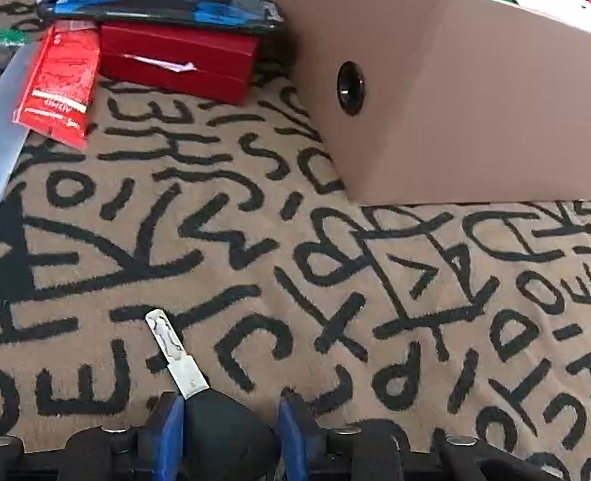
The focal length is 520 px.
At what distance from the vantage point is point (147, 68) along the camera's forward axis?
10.52 inches

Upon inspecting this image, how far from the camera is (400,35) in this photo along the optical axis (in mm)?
201

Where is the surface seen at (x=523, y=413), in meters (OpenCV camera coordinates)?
(0.097, 0.069, 0.196)

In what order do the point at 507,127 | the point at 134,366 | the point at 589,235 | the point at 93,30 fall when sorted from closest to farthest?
the point at 134,366 < the point at 507,127 < the point at 93,30 < the point at 589,235

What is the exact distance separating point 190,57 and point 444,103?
0.13 m

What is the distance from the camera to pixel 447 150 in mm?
239

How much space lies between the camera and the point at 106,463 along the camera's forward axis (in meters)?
0.08

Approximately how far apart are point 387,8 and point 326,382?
0.502ft

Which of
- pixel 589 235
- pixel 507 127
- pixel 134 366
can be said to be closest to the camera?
pixel 134 366

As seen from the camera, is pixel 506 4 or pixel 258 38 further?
pixel 258 38

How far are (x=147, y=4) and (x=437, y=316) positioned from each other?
0.22 meters

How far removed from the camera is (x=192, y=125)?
260 millimetres

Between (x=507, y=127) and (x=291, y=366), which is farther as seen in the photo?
(x=507, y=127)

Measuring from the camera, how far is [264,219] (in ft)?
0.75

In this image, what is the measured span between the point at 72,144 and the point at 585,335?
269 millimetres

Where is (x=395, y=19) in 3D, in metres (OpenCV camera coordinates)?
(0.043, -0.092, 0.202)

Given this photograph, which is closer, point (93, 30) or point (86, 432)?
point (86, 432)

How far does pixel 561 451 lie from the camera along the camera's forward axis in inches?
7.40

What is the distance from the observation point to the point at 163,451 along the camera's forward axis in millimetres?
99

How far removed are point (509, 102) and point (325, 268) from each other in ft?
0.38

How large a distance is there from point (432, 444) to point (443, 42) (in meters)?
0.15

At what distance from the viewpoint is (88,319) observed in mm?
173

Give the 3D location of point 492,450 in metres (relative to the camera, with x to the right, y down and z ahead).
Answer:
(0.040, 0.040, 0.093)
